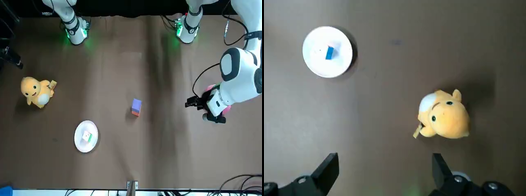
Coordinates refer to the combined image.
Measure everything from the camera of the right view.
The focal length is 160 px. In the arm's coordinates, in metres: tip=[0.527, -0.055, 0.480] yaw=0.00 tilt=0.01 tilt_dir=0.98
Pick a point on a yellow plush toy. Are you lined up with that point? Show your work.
Yellow plush toy: at (444, 121)
Going straight down, the gripper lands at: (393, 99)
Offset right in the picture ~ 0.138 m
Offset up in the picture ~ -0.034 m
Picture right, in the arm's axes = (cos(yaw), sin(yaw)) = (cos(0.00), sin(0.00)) = (1.000, 0.000)
Picture up, in the arm's axes = (-sin(yaw), cos(yaw)) = (0.000, 1.000)
Move = offset right * picture right + offset up * picture up = 0.138 * (1.000, 0.000) + (-0.034) * (0.000, 1.000) = (0.138, -0.034) m
Goal = tip + move = (0.527, -0.055) + (0.138, -0.034) = (0.665, -0.089) m
Distance to move = sqrt(0.138**2 + (-0.034)**2) = 0.142 m
Lined up (within 0.02 m)? 0.142 >= 0.02, so no
